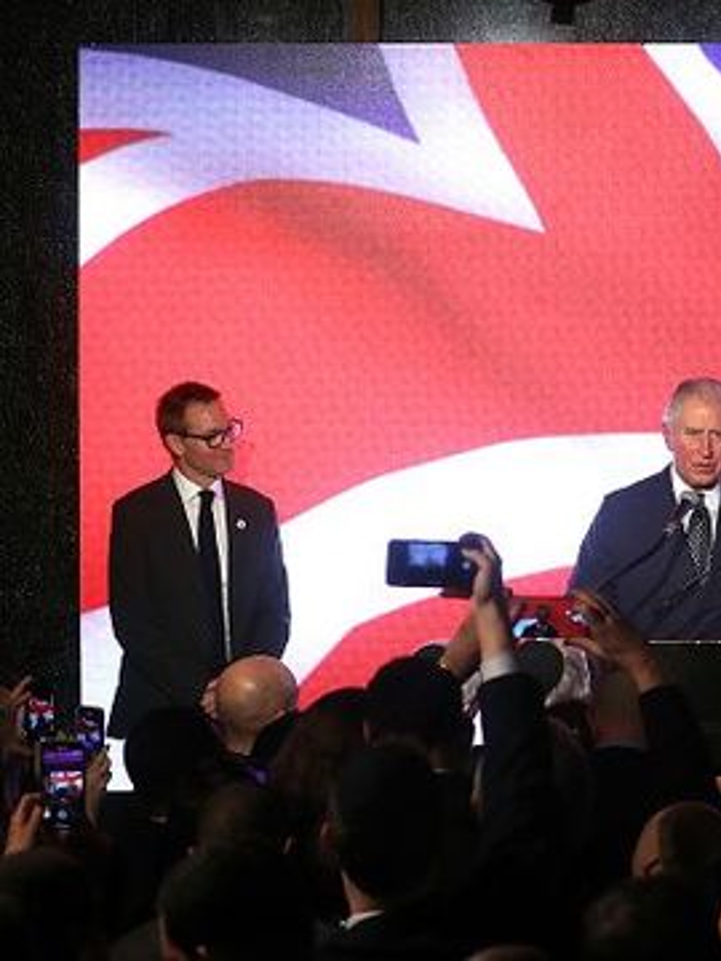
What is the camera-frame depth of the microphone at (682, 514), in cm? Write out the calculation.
Opposite edges: (689, 490), (689, 540)
Real size across the view: about 13.5 cm
Size in pixels = 540 - 490 = 50 px
Focal length: about 2670 px
Depth = focal length * real size / size in pixels = 2670 * 13.5 / 50 = 720.9 cm
